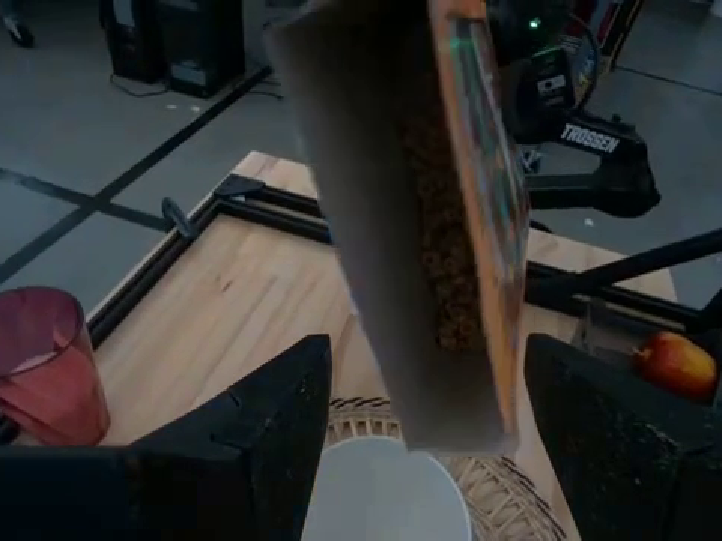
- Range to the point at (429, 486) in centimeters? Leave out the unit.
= 42.8
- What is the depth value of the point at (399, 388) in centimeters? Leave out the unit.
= 23.3
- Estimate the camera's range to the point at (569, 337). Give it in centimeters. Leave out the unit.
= 66.5
